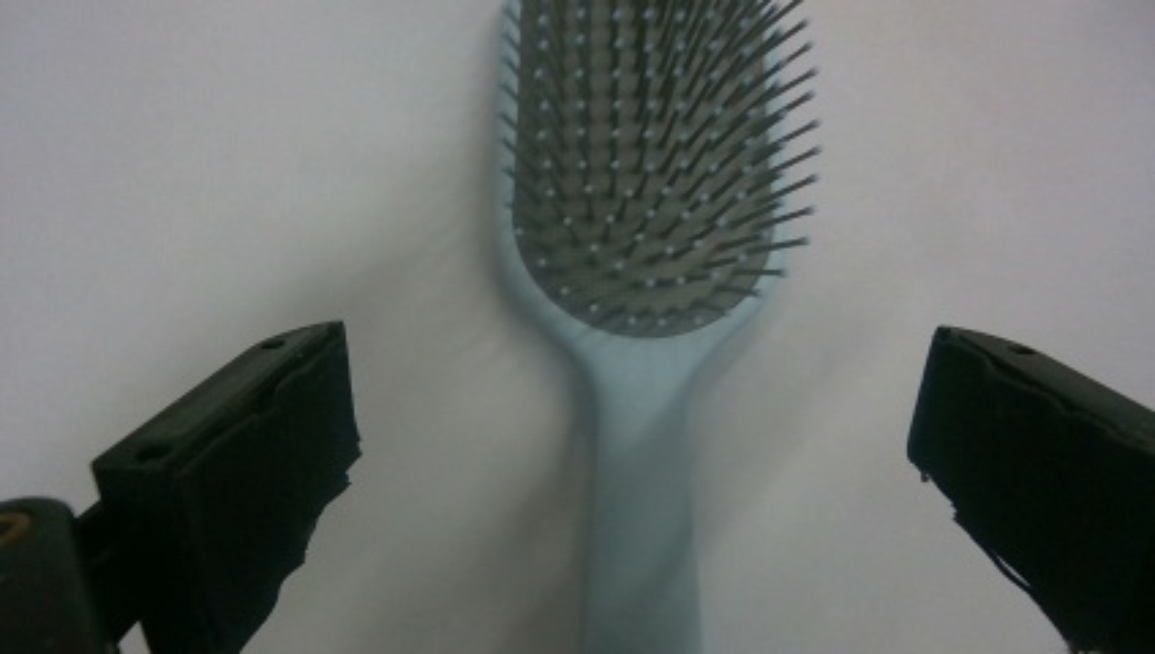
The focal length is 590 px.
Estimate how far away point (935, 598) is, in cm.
14.6
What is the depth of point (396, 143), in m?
0.159
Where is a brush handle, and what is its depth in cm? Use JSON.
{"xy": [644, 619], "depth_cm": 12.1}
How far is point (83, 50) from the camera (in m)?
0.161
